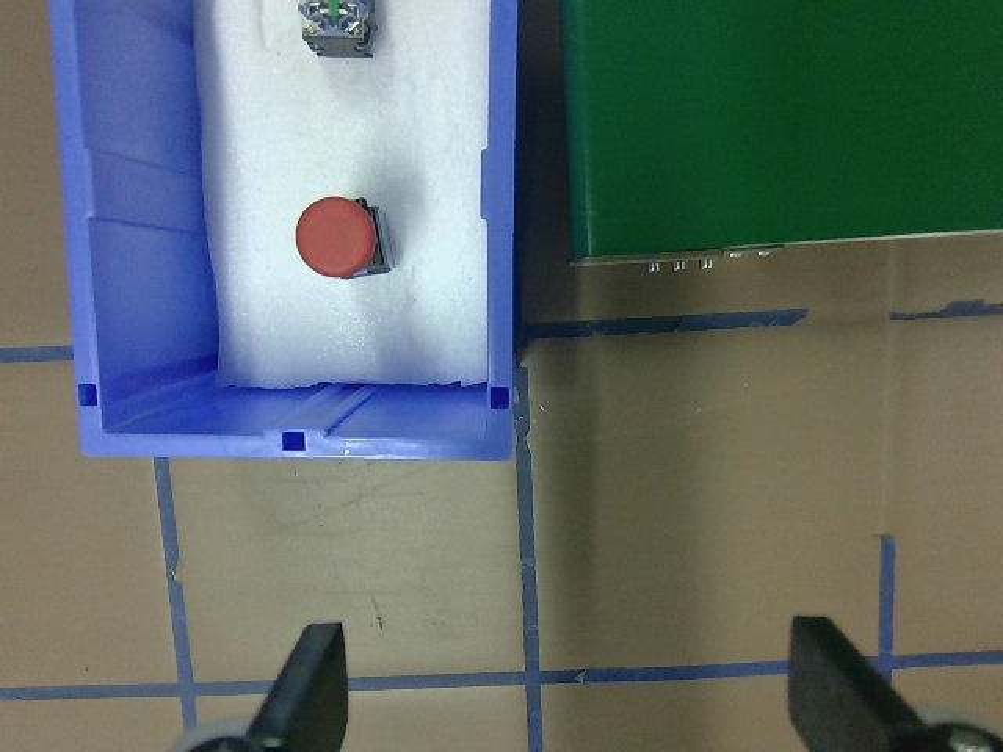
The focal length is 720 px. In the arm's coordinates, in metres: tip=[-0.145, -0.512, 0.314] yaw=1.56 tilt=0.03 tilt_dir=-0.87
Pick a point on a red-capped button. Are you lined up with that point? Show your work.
Red-capped button: pixel (336, 231)
Where the gripper would land: (536, 405)
Gap right in the image ≈ -0.100 m
Gap up in the image ≈ 0.105 m
Image right, in the arm's axes = (cos(yaw), sin(yaw)) = (cos(1.56), sin(1.56)) = (0.011, 1.000)
Image up, in the arm's axes = (-sin(yaw), cos(yaw)) = (-1.000, 0.011)
Move = gap right · image right + gap up · image up = -0.100 · (0.011, 1.000) + 0.105 · (-1.000, 0.011) = (-0.106, -0.099) m
New position = tip + move = (-0.145, -0.512) + (-0.106, -0.099) = (-0.251, -0.611) m
Distance to move = √((-0.106)² + (-0.099)²) = 0.145 m
Lined up (within 0.02 m)? 0.145 ≥ 0.02, so no
